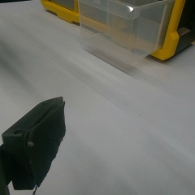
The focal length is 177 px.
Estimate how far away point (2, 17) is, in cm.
41.7
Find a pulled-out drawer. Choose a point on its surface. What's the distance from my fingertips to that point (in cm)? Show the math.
Where the fingertips would meet: pixel (132, 107), depth ≈ 11.2 cm
Pulled-out drawer: pixel (125, 27), depth ≈ 22.7 cm
Forward = object depth - fingertip depth = 22.7 - 11.2 = 11.5 cm
Right of the fingertips ≈ 0.1 cm
Down from the fingertips ≈ -9.6 cm
Distance = √(forward² + right² + down²) = √(11.5² + 0.1² + (-9.6)²) = 15.0 cm
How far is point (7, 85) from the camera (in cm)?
23.1
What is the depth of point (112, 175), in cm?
15.3
